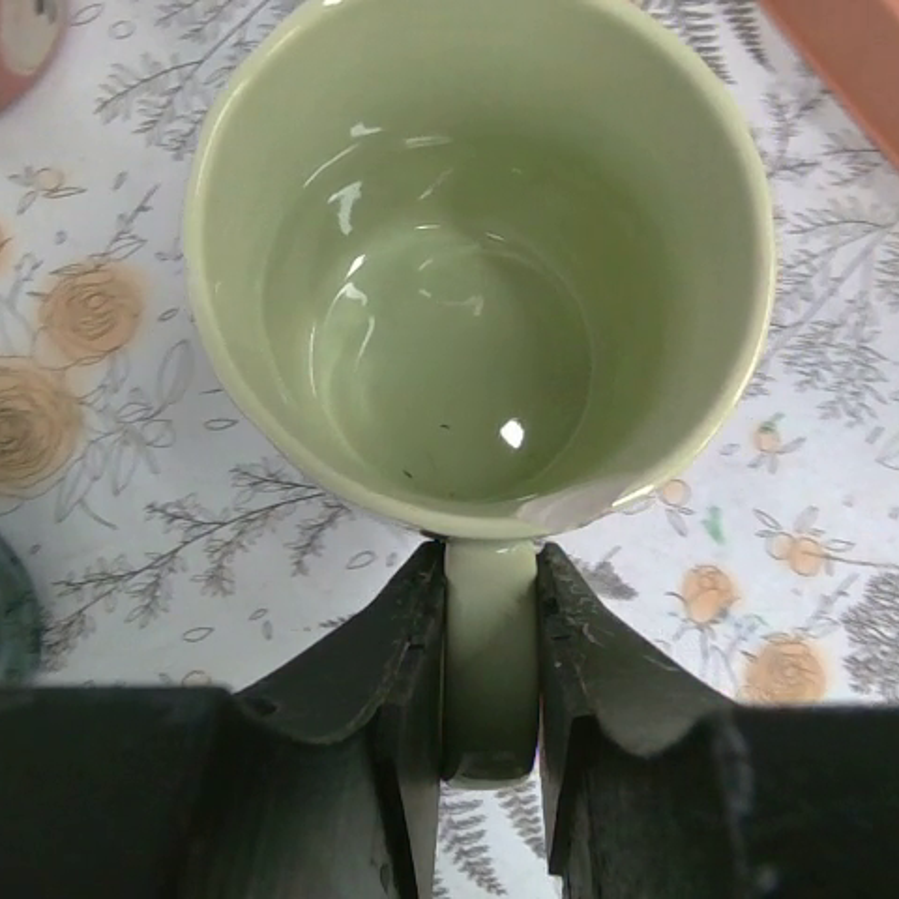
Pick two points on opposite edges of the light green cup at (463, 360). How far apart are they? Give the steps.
True span ~ 8.1 cm
Opposite edges: (291, 459), (764, 189)
Span in the image = sqrt((764 - 291)**2 + (459 - 189)**2) = 545 px
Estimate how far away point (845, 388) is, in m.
0.29
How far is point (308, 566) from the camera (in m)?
0.24
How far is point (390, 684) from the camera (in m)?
0.08
